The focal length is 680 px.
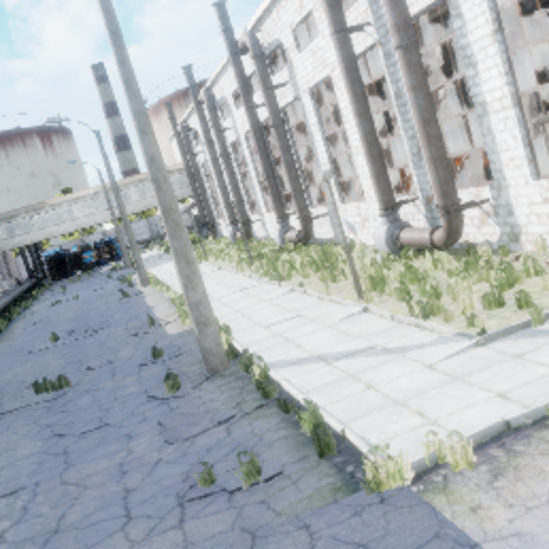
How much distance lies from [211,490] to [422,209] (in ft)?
51.1

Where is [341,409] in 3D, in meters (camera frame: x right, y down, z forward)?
(1.00, 2.01, 10.31)

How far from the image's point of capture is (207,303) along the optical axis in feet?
47.3

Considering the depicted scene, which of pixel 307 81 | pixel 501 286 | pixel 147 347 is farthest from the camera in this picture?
pixel 307 81

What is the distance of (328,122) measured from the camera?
29788 millimetres

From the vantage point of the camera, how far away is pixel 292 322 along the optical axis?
17.4m

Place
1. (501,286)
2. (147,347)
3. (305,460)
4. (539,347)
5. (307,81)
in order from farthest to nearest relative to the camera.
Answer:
(307,81) → (147,347) → (501,286) → (539,347) → (305,460)

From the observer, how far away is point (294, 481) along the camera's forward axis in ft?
27.4

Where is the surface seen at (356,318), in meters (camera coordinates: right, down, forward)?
(1.89, 0.98, 15.83)

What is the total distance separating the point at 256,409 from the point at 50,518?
3.59m

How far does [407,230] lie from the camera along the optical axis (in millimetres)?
21367

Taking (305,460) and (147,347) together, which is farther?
(147,347)

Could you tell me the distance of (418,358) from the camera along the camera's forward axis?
11553 mm

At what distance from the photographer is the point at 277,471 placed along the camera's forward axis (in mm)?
8531

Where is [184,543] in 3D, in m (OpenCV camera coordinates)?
(-1.01, 2.98, 7.66)

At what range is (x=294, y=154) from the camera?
33.5 m

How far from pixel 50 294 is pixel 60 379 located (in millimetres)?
39281

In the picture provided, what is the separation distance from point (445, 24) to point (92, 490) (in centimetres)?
4759

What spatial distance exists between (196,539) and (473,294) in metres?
9.15

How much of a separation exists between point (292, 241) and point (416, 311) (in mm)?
20786

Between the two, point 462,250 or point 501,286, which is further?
point 462,250

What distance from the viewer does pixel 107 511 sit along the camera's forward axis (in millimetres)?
9126

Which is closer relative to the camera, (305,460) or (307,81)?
(305,460)
